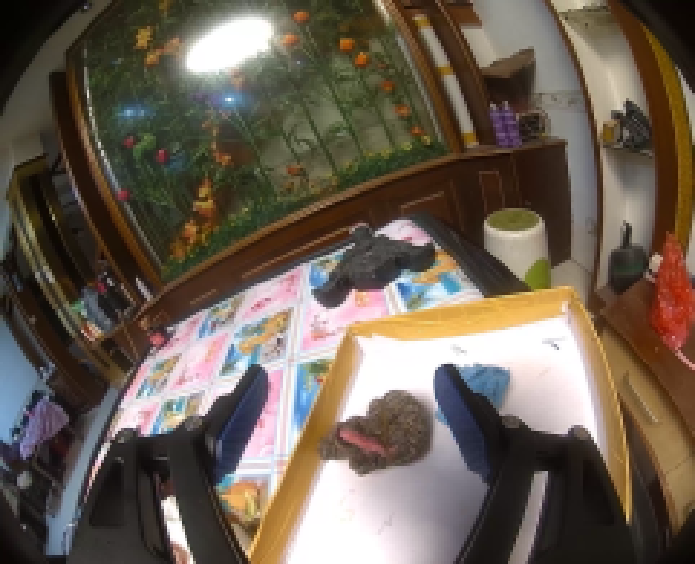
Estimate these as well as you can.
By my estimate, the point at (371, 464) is 176 millimetres from the camera.
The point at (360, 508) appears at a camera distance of 163 millimetres.
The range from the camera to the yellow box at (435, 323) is 269 millimetres.
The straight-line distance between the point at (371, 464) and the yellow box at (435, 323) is 151 millimetres.
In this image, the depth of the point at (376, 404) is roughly 206 millimetres.
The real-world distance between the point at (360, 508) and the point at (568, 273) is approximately 1686 millimetres.
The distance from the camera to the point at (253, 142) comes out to 1078 millimetres.
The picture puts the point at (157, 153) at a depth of 1029 millimetres.
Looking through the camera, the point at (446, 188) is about 1107 millimetres away.
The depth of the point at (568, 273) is 1239 millimetres.
